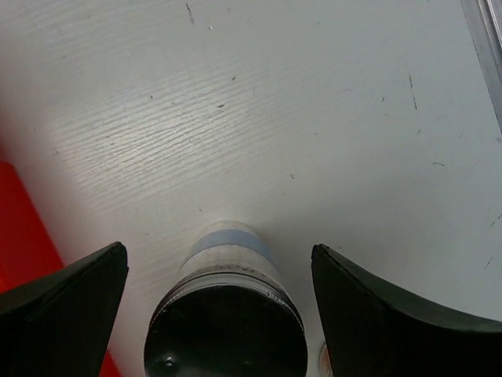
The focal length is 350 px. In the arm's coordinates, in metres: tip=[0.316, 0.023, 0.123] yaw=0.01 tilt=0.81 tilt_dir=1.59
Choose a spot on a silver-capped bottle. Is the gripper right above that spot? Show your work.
Silver-capped bottle: at (225, 349)
Where the gripper would land: (219, 251)
Gap right in the image ~ 0.004 m
Gap up in the image ~ -0.026 m
Image right, in the arm's axes = (cos(yaw), sin(yaw)) = (cos(0.01), sin(0.01)) = (1.000, 0.010)
Image up, in the arm's axes = (-sin(yaw), cos(yaw)) = (-0.010, 1.000)
Move = gap right * image right + gap up * image up = 0.004 * (1.000, 0.010) + (-0.026) * (-0.010, 1.000) = (0.004, -0.026) m
Goal = tip + move = (0.316, 0.023) + (0.004, -0.026) = (0.320, -0.003) m
Distance to move = sqrt(0.004**2 + (-0.026)**2) = 0.026 m
Lined up (within 0.02 m)? 0.026 >= 0.02, so no
